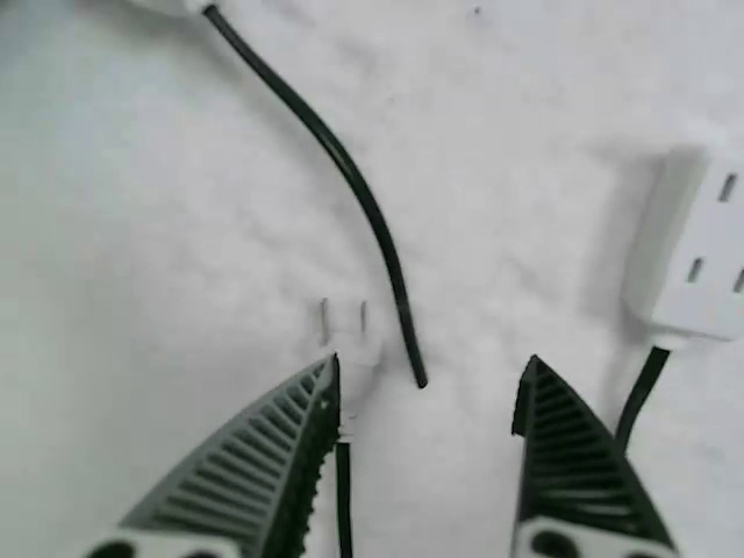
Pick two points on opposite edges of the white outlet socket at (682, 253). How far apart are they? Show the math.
Physical size ≈ 5.4 cm
Endpoints: (682, 152), (682, 334)
Apparent size = 334 - 152 = 182 px
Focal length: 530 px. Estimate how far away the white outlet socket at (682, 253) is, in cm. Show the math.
Distance = focal length * physical size / apparent size = 530 * 5.4 / 182 = 15.7 cm
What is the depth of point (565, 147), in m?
0.146
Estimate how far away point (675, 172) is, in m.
0.147
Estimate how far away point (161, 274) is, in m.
0.169
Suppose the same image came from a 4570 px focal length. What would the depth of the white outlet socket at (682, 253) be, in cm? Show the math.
Distance = focal length * physical size / apparent size = 4570 * 5.4 / 182 = 135.6 cm
